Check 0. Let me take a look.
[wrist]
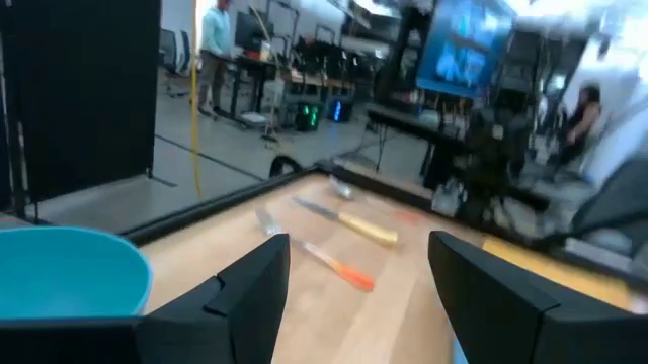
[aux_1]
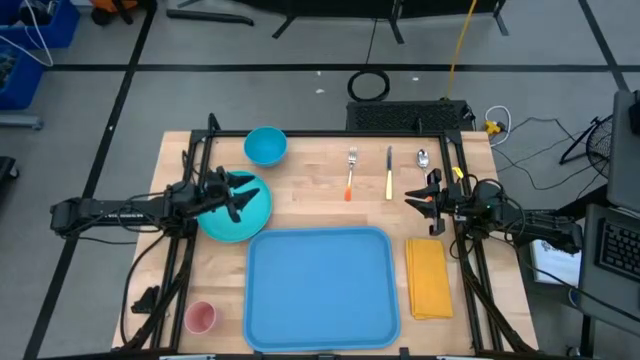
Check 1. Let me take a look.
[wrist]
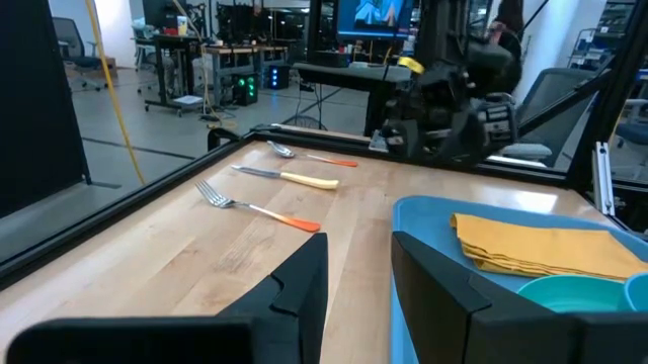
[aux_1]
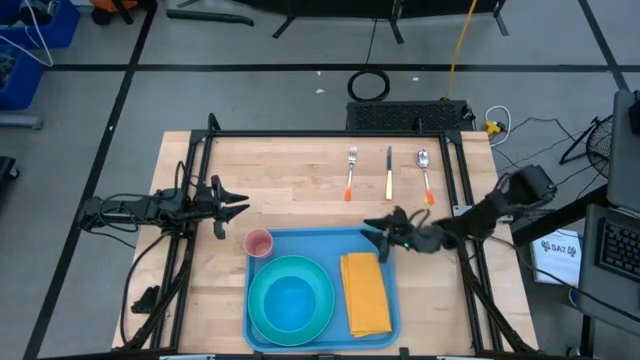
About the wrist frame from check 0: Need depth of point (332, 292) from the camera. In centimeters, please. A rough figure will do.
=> 40
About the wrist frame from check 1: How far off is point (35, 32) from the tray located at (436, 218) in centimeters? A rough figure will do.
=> 300
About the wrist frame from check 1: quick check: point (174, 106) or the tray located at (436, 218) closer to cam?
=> tray located at (436, 218)
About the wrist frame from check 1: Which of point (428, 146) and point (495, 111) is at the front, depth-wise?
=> point (495, 111)
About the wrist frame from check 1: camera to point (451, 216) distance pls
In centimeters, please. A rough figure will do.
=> 50
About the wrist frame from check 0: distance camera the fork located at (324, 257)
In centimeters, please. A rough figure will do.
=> 46
